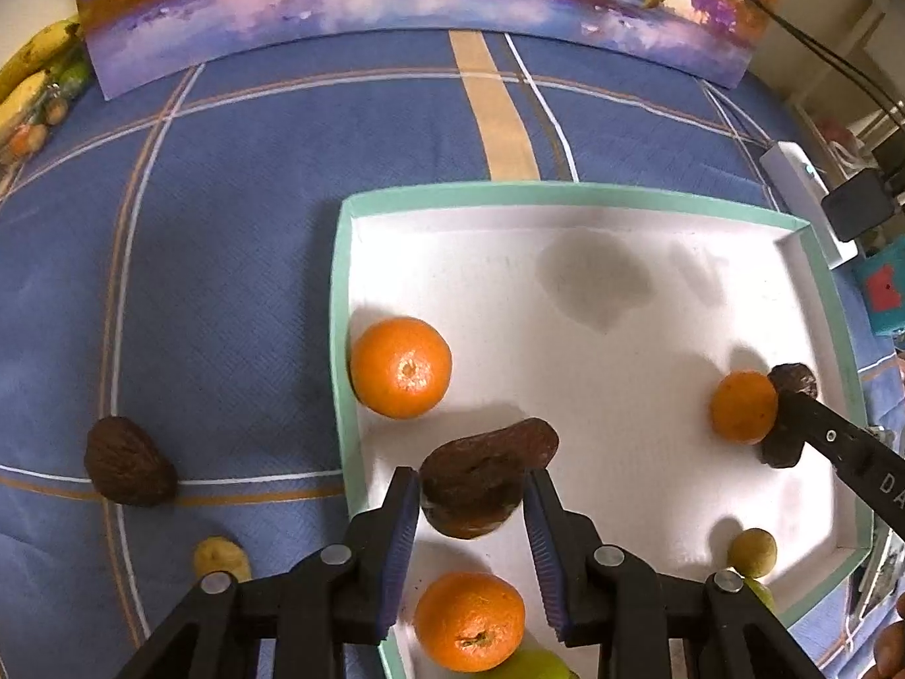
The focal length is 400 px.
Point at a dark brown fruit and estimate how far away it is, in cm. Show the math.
Pixel: (472, 477)
Endpoints: (479, 434), (504, 521)
Span in pixels = √((504 - 479)² + (521 - 434)²) = 91 px
True span ≈ 3.0 cm
Distance = focal length · true span / span in pixels = 400 · 3.0 / 91 = 13.2 cm
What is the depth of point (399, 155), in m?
0.179
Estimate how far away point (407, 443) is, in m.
0.152
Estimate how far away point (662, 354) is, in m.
0.177
